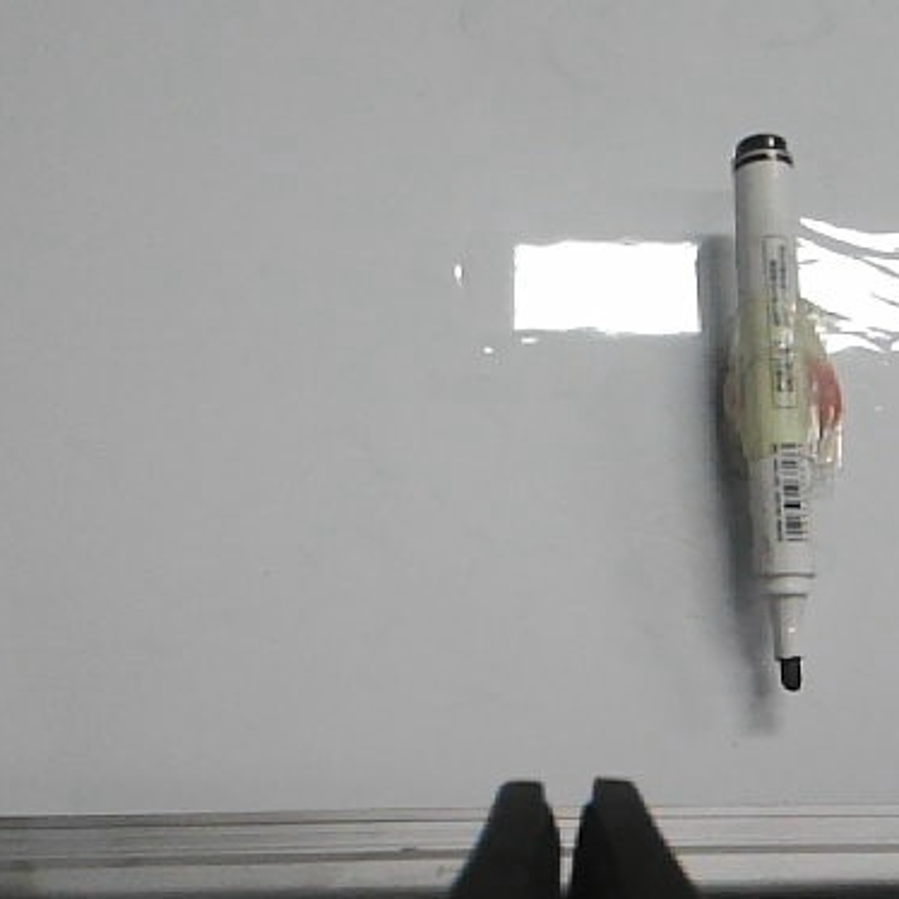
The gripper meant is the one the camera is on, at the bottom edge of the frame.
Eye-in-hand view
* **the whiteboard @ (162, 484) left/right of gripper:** Left.
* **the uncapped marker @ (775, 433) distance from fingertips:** 0.186 m.
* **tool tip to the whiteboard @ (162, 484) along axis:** 0.177 m.
